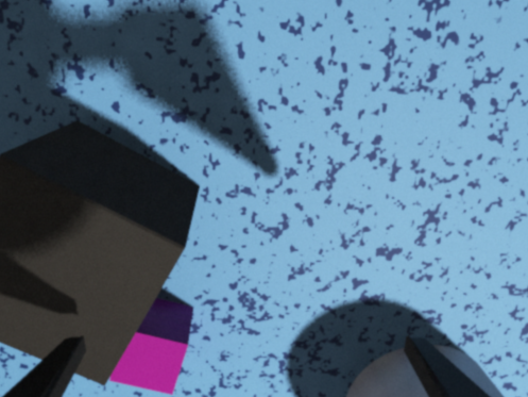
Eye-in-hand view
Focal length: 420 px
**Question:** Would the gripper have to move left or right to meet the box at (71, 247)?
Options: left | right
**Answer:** left

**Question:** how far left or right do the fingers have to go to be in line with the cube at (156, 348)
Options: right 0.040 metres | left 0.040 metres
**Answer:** left 0.040 metres

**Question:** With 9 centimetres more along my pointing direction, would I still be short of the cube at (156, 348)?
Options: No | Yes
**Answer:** No

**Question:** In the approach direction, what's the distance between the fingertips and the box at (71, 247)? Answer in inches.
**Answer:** 0.5 inches.

